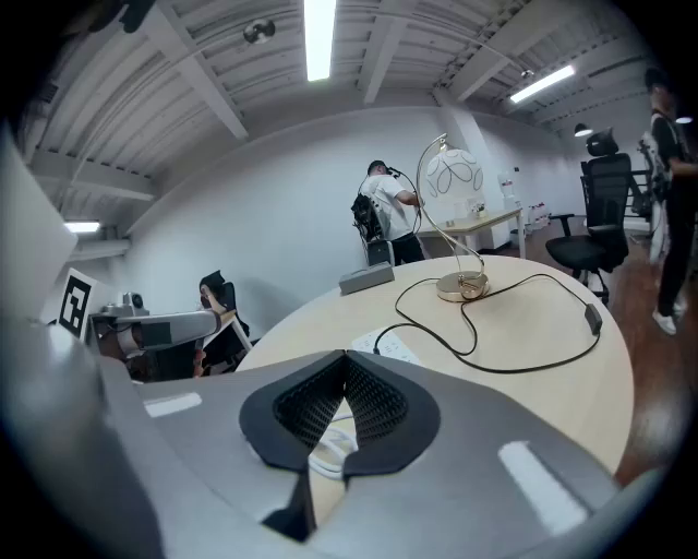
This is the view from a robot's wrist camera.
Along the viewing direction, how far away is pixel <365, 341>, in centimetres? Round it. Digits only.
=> 33
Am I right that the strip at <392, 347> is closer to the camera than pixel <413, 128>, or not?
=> Yep.
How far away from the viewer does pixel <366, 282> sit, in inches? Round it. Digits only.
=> 24
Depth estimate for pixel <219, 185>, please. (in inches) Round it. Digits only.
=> 61
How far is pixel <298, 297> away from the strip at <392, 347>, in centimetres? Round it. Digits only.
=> 178
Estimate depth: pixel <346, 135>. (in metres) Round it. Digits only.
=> 1.70
